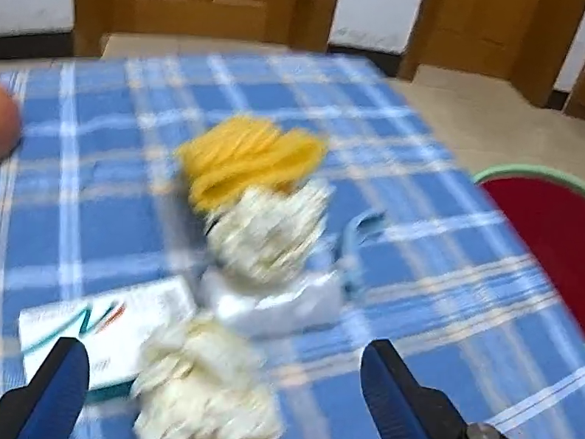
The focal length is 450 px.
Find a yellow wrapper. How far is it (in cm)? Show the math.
Location: (251, 158)
Edges: (182, 176), (319, 137)
Span in the image = sqrt((319 - 182)^2 + (176 - 137)^2) = 142 px
Actual span: about 8.0 cm
Depth = focal length * actual span / span in the image = 450 * 8.0 / 142 = 25.4 cm
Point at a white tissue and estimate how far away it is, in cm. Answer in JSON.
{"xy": [273, 306], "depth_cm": 22.6}
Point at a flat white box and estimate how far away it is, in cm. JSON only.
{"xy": [103, 328], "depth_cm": 21.0}
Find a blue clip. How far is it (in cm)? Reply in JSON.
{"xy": [351, 240], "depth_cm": 27.5}
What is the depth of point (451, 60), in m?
2.01
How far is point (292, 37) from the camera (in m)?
1.81
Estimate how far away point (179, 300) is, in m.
0.23
